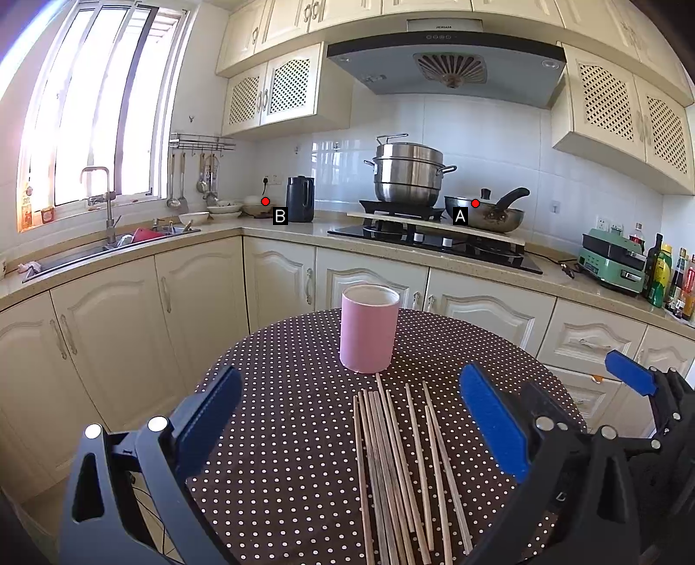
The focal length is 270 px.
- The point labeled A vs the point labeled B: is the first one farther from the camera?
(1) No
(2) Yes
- (1)
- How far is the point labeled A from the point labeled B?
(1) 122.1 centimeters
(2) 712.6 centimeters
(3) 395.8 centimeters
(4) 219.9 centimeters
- (1)
